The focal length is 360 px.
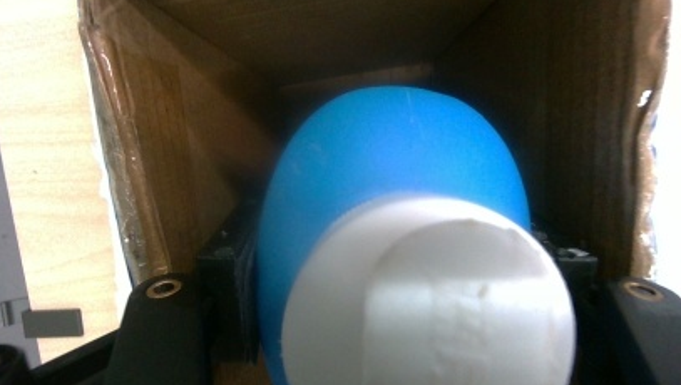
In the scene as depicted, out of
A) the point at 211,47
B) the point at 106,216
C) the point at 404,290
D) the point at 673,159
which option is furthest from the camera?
the point at 106,216

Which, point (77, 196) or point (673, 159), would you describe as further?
point (77, 196)

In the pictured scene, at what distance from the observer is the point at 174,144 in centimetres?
8.6

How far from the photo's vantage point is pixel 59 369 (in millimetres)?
66

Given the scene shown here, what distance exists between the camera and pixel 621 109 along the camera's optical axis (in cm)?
6.6

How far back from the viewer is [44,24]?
0.811 ft

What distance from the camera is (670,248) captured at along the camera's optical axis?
0.741ft

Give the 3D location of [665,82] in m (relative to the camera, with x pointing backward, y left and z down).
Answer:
(-0.061, -0.055, -0.019)

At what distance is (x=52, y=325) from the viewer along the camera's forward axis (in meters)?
0.273

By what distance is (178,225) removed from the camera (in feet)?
0.242

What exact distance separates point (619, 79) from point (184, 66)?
0.096m

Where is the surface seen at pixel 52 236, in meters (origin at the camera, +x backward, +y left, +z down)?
(-0.265, 0.211, 0.033)

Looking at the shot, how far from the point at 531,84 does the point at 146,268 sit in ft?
0.335

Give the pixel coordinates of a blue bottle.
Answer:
(389, 174)

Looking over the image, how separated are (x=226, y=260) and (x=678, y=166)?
0.275 meters

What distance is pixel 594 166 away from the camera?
0.075m

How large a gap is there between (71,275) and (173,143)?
25.3 cm

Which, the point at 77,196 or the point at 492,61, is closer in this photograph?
the point at 492,61
